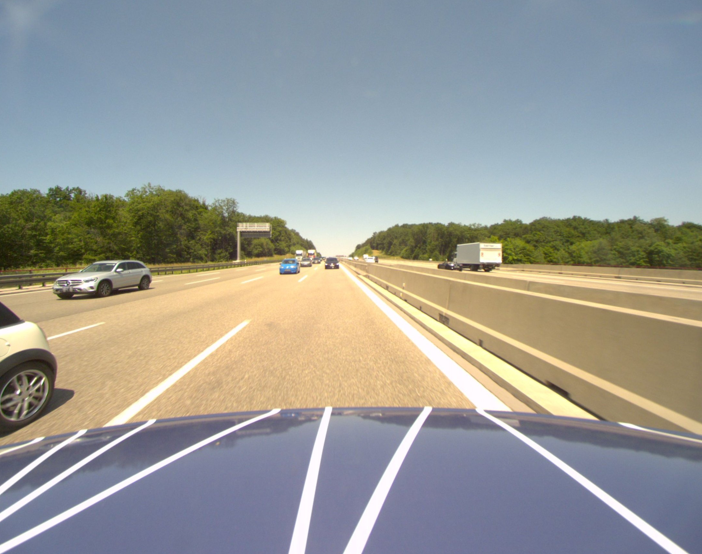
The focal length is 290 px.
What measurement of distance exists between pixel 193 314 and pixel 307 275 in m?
17.2

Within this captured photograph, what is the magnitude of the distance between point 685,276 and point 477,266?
1633 cm

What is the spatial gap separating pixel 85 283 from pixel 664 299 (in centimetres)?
2499

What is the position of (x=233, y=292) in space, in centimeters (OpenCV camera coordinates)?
(-595, 74, 1432)

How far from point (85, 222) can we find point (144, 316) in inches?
2740

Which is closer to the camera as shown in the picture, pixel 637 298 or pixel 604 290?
pixel 637 298

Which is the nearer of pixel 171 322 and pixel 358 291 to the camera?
pixel 171 322

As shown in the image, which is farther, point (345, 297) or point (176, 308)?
point (345, 297)

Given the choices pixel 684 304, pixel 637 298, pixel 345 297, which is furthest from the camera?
pixel 637 298

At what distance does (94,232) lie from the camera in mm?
61720

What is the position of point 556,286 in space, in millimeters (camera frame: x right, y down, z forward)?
(12323, 498, 18999)

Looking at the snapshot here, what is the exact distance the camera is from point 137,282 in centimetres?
1442

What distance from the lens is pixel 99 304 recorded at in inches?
426

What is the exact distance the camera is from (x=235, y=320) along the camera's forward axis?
7795mm

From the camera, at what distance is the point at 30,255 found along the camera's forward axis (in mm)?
58134

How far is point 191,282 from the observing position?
2079cm

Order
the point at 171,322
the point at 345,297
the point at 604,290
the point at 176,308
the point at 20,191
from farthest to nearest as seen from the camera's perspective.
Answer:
the point at 20,191, the point at 604,290, the point at 345,297, the point at 176,308, the point at 171,322

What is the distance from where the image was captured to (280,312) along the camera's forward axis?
8807 millimetres

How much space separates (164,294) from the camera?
541 inches

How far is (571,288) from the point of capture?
58.0 feet

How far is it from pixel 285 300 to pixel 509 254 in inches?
1165

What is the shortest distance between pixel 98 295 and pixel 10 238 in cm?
7145

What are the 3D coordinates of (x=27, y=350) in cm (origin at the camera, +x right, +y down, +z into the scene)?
(-320, 73, 270)
